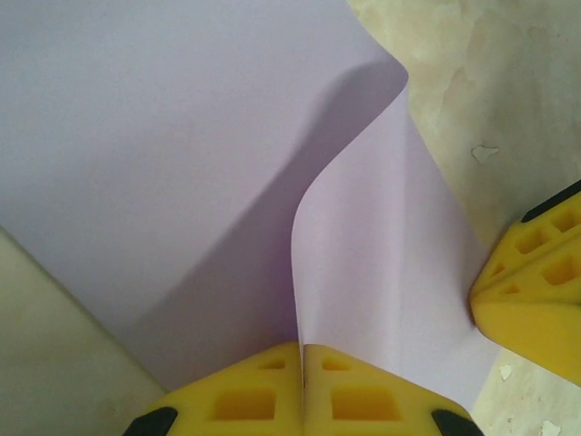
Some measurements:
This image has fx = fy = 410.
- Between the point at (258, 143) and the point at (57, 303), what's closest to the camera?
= point at (57, 303)
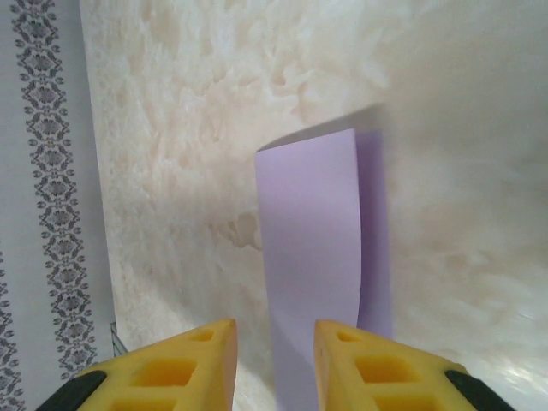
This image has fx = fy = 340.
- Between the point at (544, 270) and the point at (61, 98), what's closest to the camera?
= point at (544, 270)
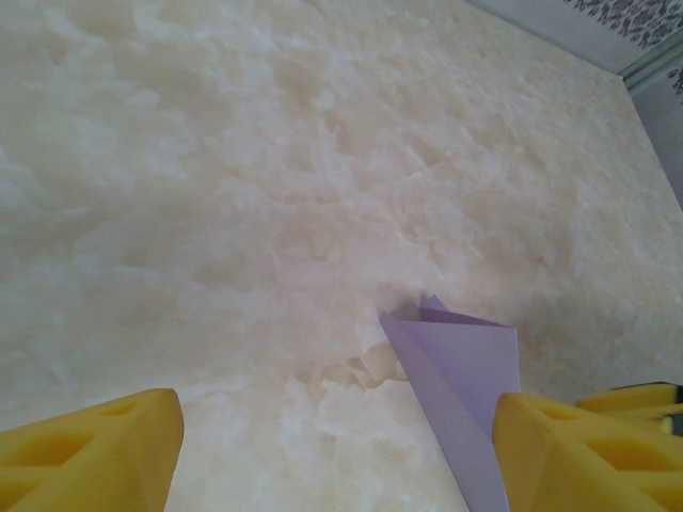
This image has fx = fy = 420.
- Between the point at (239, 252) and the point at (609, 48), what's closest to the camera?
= point at (239, 252)
